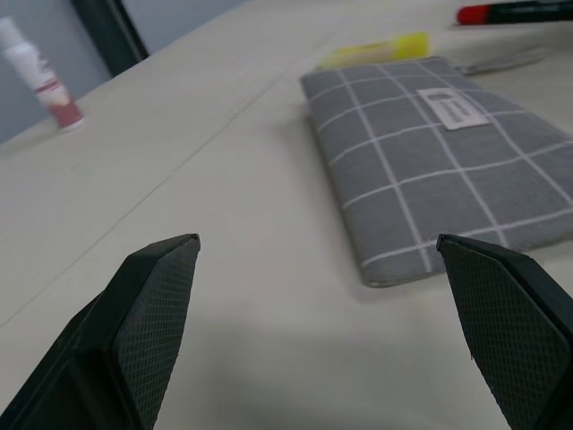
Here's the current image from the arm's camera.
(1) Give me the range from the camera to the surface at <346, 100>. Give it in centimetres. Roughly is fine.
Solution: 26 cm
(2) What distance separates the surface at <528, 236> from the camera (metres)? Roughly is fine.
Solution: 0.16 m
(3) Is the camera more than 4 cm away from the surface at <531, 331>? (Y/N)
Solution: Y
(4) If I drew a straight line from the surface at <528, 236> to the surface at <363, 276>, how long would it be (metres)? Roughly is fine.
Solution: 0.08 m
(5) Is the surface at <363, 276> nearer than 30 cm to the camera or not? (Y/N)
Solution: Y
